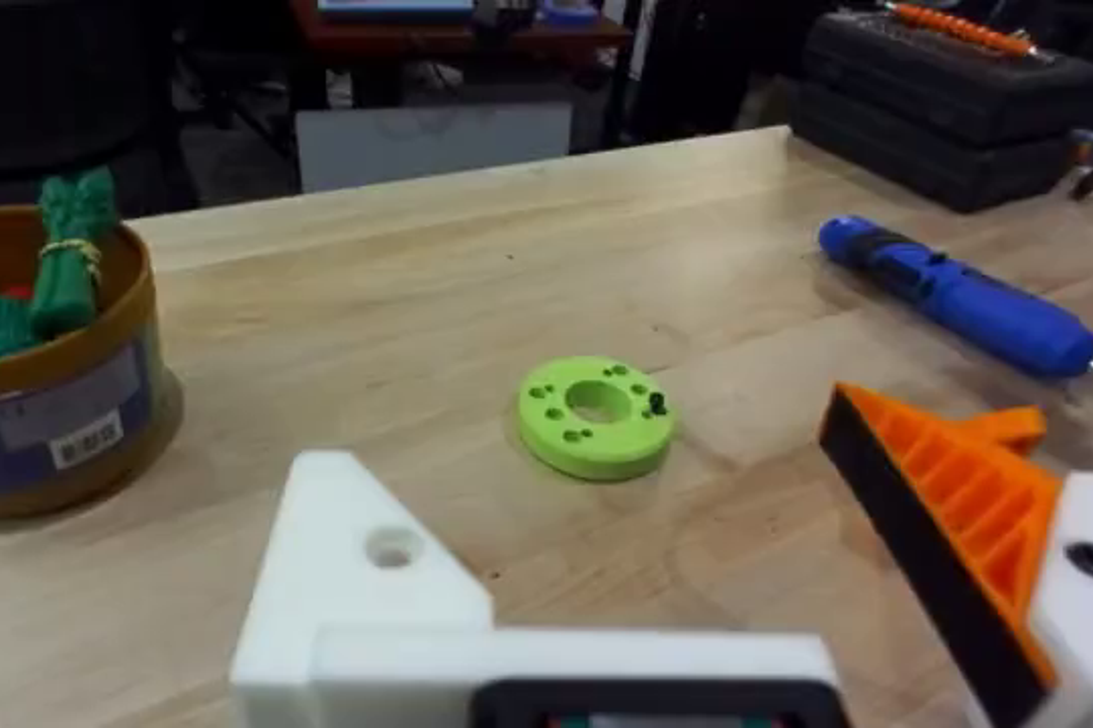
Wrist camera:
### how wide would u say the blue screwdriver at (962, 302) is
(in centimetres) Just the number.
4.6

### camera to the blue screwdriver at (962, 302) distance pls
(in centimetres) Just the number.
51.9

